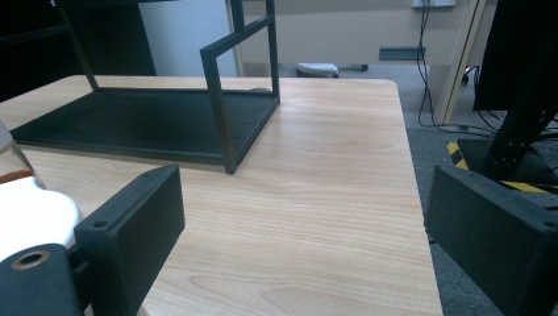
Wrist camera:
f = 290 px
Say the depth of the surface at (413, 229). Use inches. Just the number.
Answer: 11.0
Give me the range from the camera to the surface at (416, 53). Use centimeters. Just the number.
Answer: 134.3
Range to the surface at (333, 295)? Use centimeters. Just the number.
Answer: 23.1
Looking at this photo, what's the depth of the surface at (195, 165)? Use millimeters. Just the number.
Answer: 404
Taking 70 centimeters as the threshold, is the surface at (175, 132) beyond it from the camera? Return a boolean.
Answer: False
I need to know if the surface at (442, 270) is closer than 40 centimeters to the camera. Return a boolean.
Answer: False
